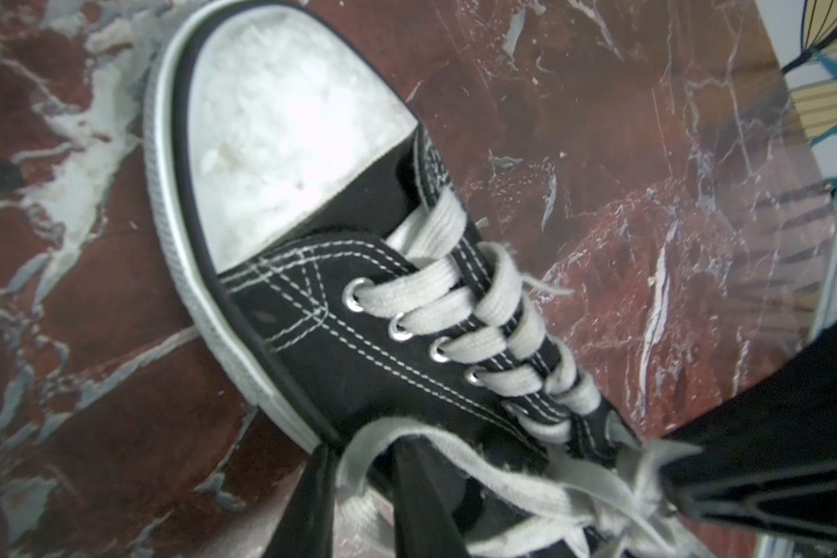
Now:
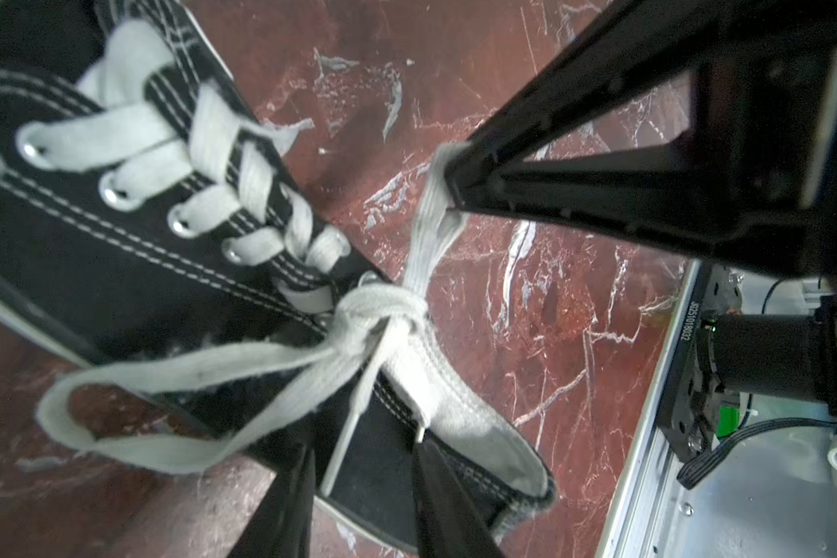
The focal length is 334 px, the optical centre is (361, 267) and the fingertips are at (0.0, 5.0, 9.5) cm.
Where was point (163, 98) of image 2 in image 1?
[464, 257]
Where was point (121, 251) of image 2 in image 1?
[390, 374]
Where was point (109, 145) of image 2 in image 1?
[416, 297]
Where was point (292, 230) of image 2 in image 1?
[559, 376]
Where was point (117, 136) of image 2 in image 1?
[423, 289]
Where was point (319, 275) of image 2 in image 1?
[568, 413]
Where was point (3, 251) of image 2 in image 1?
[313, 379]
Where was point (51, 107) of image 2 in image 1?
[374, 264]
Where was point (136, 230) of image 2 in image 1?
[404, 357]
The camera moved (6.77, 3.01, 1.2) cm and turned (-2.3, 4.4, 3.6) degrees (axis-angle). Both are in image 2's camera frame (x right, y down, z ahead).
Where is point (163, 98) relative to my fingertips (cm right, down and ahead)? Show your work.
Same point in image 1: (464, 257)
Lens distortion: small
Corrected for the turn = (464, 257) rotated by (2.3, -4.4, -3.6) degrees = (436, 238)
Shift in x = 436 − 163 = 273 px
Pixels from centre = 436 − 361 = 75 px
Depth = (focal length × move right − pixels from centre × move ahead) / shift = (334 × 6.77 − 75 × 1.2) / 273 = (2261.18 − 90) / 273 = 2171.18 / 273 = 8.0 cm
Right of the camera ≈ -4.7 cm
Down from the camera ≈ -3.8 cm
From the fingertips = (right, down, depth) − fingertips = (-4.7, -3.8, 8.0) − (0.0, 5.0, 9.5) = (-4.7, -8.8, -1.5) cm
Is that point where the fingertips would close? no
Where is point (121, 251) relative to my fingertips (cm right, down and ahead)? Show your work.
Same point in image 1: (390, 374)
Lens distortion: small
Corrected for the turn = (390, 374) rotated by (2.3, -4.4, -3.6) degrees = (370, 358)
Shift in x = 370 − 121 = 249 px
Pixels from centre = 370 − 361 = 9 px
Depth = (focal length × move right − pixels from centre × move ahead) / shift = (334 × 6.77 − 9 × 1.2) / 249 = (2261.18 − 10.8) / 249 = 2250.38 / 249 = 9.0 cm
Right of the camera = (x − centre x) × depth / focal length = (121 − 361) × 9.0 / 334 = -6.5 cm
Down from the camera = (y − centre y) × depth / focal length = (251 − 267) × 9.0 / 334 = -0.4 cm
From the fingertips = (right, down, depth) − fingertips = (-6.5, -0.4, 9.0) − (0.0, 5.0, 9.5) = (-6.5, -5.4, -0.5) cm
Is that point where the fingertips would close? no
